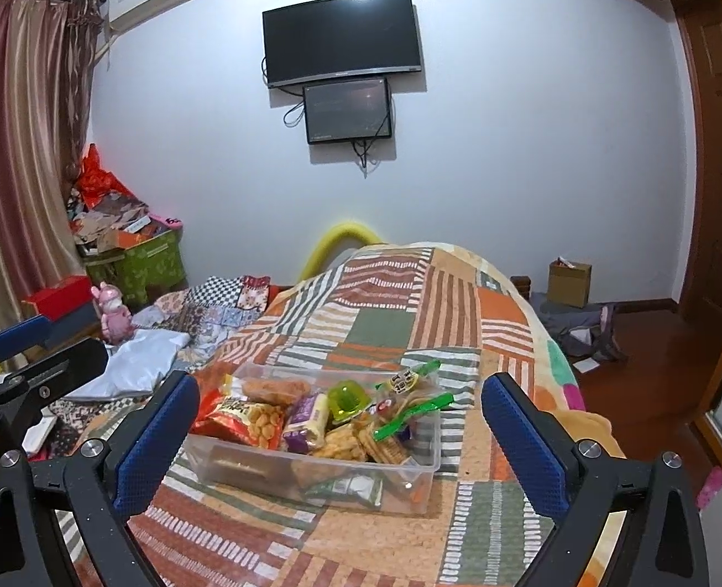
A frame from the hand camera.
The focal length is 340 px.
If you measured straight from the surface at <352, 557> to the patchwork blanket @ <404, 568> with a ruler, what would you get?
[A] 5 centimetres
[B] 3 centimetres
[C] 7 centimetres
[A]
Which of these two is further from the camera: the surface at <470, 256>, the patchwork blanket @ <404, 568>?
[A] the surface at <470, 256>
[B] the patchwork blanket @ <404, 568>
[A]
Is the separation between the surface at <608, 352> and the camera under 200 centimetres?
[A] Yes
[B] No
[A]
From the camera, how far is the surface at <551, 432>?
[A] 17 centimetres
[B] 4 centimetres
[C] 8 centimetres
[C]
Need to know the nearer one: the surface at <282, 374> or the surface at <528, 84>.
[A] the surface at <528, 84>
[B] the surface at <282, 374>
[B]
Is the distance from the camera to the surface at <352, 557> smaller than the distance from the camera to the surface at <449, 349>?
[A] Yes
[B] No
[A]
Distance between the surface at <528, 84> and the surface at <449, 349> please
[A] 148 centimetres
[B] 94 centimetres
[A]
